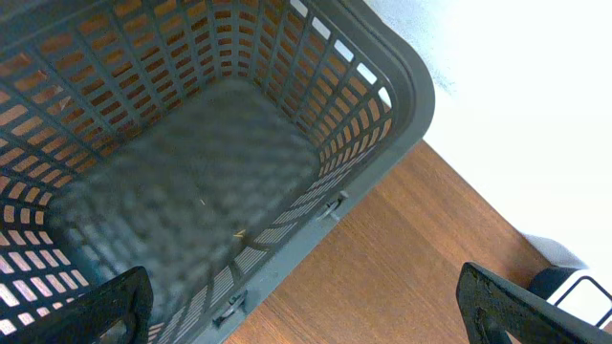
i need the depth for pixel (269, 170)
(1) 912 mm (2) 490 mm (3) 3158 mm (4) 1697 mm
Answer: 2
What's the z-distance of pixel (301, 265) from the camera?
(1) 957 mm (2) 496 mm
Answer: 2
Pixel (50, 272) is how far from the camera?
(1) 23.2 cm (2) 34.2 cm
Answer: 2
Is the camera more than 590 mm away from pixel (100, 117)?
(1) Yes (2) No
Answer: 2
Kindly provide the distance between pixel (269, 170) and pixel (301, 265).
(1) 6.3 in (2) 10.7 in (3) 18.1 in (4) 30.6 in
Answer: 1
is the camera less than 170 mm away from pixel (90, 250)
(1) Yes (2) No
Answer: 2
